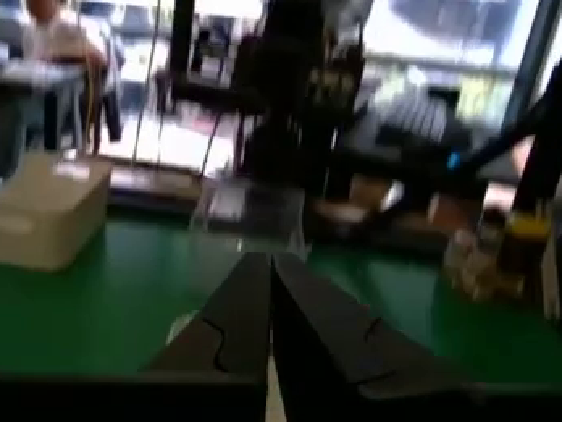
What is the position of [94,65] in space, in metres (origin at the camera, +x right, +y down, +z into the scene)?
(-1.043, -0.813, 2.778)

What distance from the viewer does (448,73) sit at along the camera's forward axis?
130.67 inches

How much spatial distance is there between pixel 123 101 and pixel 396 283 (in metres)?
2.76

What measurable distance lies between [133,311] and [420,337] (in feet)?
1.07

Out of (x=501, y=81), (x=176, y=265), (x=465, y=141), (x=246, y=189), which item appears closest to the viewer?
(x=176, y=265)

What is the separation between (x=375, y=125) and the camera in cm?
126.5

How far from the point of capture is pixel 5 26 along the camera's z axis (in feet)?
7.88

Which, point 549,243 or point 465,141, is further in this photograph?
point 465,141

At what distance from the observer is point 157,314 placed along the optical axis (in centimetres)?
55.7

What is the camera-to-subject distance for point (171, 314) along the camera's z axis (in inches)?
22.13

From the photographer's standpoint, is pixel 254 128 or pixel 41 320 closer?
pixel 41 320

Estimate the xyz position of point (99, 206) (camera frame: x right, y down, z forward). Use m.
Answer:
(-0.249, -0.006, 0.690)

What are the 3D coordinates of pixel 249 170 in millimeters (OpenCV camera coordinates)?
(-47, -58, 747)

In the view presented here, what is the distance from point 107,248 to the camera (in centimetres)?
66.9

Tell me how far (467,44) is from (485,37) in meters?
0.11

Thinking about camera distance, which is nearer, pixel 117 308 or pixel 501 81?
pixel 117 308

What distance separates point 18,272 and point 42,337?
0.420ft

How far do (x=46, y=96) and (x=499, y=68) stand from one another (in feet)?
8.70

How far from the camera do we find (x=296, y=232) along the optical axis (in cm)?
70.1

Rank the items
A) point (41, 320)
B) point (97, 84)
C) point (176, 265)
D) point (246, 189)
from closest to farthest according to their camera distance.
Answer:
point (41, 320) → point (176, 265) → point (246, 189) → point (97, 84)

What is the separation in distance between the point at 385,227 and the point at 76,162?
483mm

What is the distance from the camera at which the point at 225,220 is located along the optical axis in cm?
69.8

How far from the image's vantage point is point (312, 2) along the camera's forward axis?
559mm
